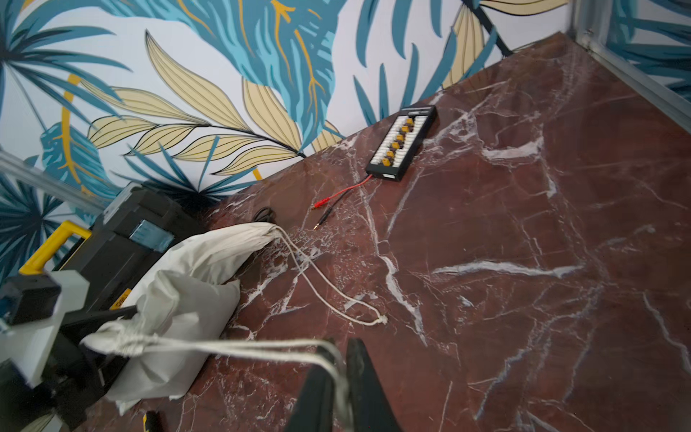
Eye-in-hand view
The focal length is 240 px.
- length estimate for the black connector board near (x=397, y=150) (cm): 14.8
